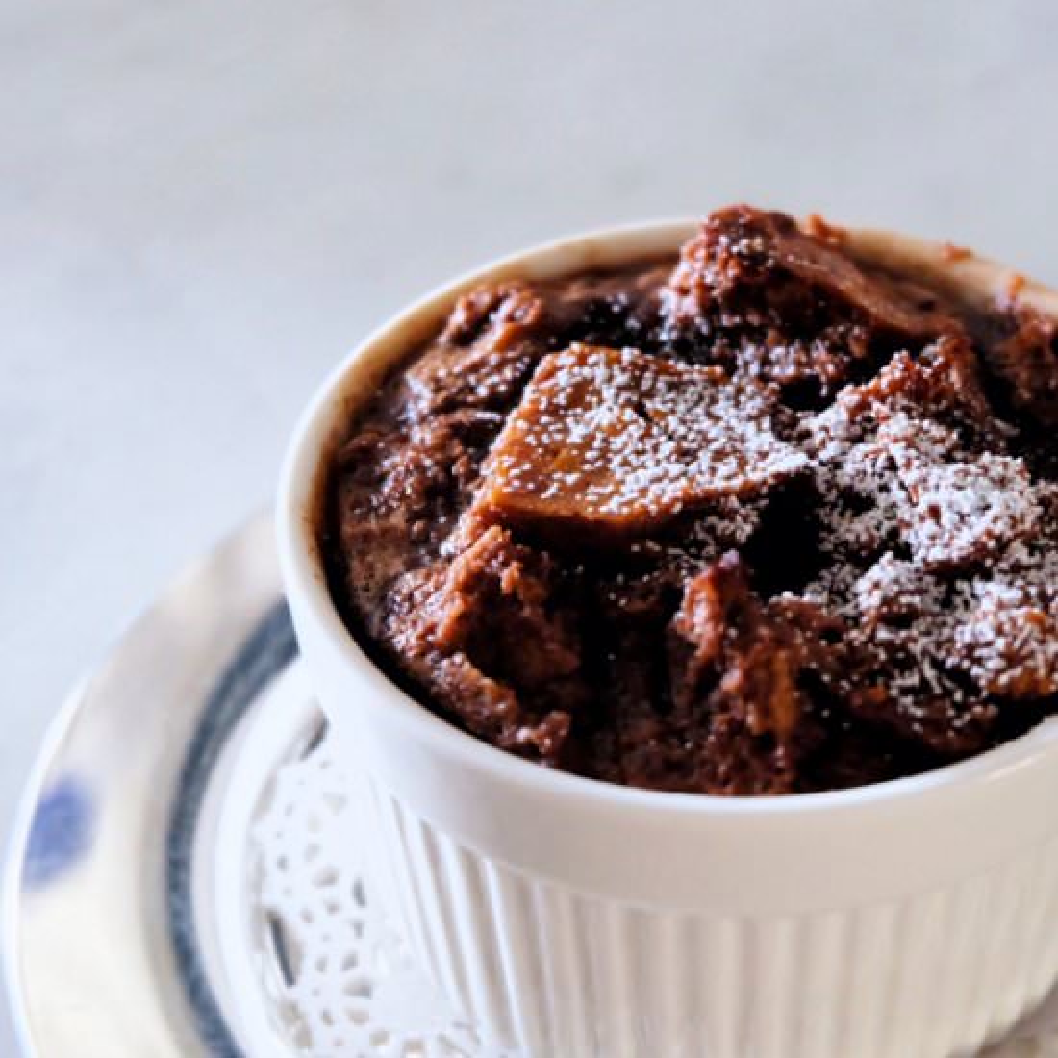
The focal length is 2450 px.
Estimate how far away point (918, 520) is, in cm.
24.3
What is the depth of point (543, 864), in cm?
23.6
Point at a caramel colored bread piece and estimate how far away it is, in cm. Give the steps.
Position in the image: (628, 445)
Edges: (489, 460), (770, 426)
Size in the image = √((770 - 489)² + (460 - 426)²) = 283 px
Actual size ≈ 2.9 cm
Distance from the camera = focal length · actual size / size in the image = 2450 · 2.9 / 283 = 25.1 cm
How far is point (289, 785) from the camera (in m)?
0.304
